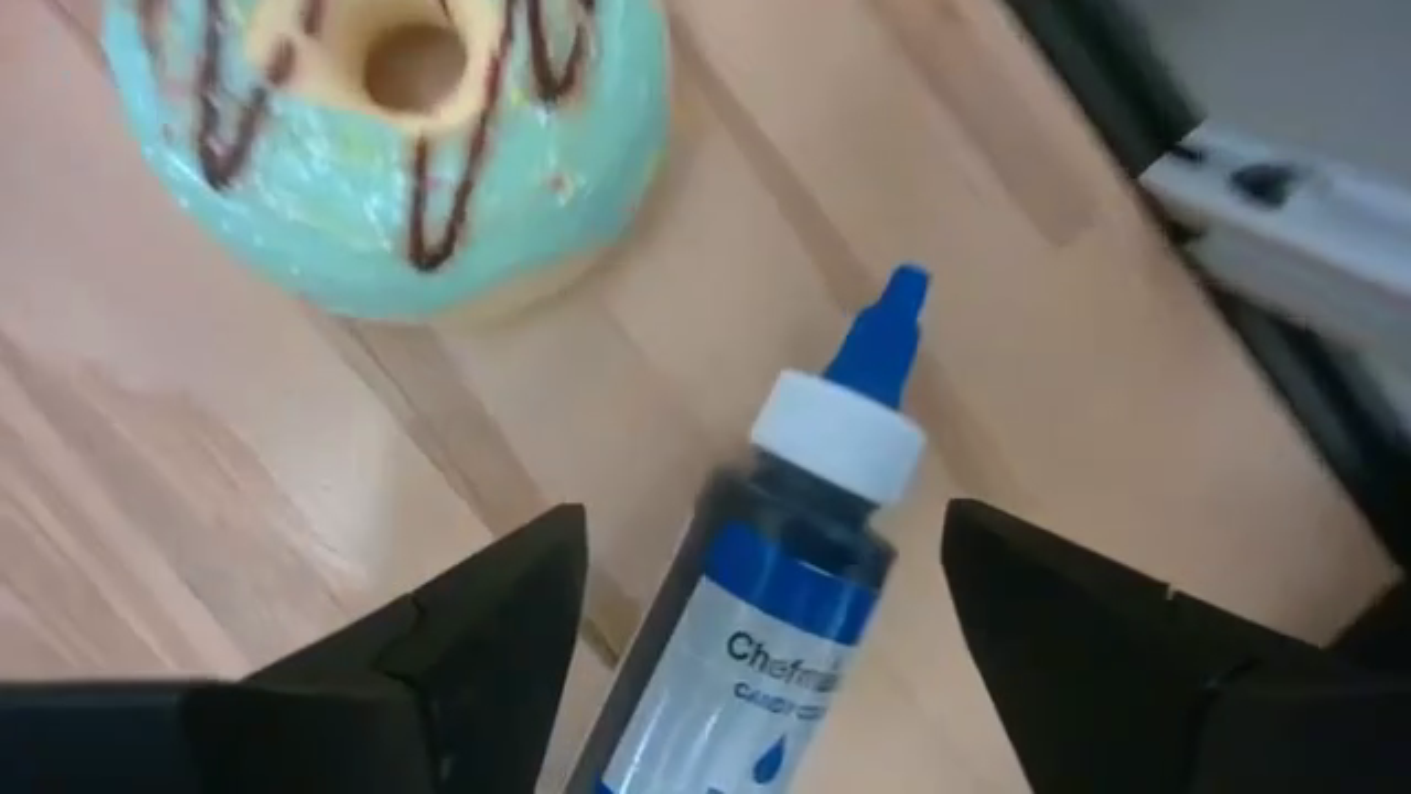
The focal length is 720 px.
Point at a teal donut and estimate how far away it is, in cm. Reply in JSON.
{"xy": [400, 133], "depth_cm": 11.5}
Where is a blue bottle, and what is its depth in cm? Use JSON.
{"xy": [783, 583], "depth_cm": 9.6}
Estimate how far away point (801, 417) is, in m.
0.101
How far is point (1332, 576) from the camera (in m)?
0.167
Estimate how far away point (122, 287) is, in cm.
13.1
